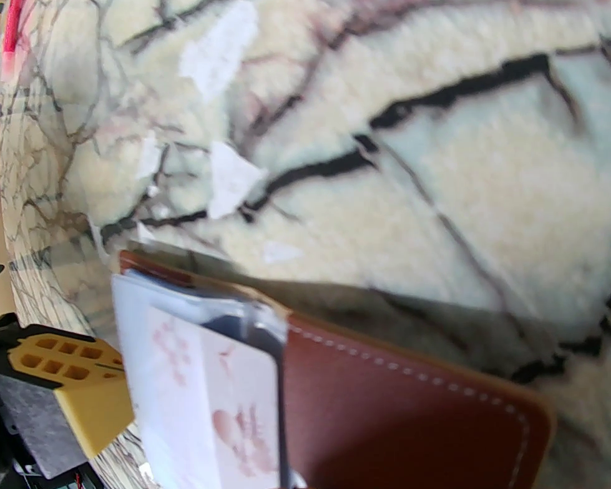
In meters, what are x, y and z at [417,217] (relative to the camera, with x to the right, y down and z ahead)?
(0.020, -0.005, 0.073)

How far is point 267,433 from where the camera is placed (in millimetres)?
94

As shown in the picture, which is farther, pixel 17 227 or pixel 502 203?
pixel 17 227

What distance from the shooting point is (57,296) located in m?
0.276

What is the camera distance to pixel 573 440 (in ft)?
0.181

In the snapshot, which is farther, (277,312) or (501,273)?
(277,312)

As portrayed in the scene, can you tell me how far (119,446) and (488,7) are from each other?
29.8cm

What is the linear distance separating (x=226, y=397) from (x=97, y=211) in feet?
0.409

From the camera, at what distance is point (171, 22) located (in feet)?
0.383

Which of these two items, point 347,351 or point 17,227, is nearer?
point 347,351

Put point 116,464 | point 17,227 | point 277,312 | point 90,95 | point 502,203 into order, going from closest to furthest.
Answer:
point 502,203, point 277,312, point 90,95, point 116,464, point 17,227

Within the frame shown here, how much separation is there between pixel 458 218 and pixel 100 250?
172 mm

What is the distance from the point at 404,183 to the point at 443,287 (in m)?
0.020

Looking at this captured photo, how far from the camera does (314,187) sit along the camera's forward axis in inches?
3.47

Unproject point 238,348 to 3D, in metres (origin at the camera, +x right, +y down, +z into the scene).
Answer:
(-0.016, 0.024, 0.097)

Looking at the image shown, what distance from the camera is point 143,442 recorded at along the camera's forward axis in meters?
0.143

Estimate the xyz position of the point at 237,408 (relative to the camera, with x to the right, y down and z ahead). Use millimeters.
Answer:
(-17, 41, 100)

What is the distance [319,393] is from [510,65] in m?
0.071

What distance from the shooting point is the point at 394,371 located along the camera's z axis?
68 millimetres

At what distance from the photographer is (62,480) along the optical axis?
35.4cm

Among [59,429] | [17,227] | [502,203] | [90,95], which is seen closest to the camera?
[502,203]

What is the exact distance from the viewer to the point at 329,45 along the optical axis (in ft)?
0.259
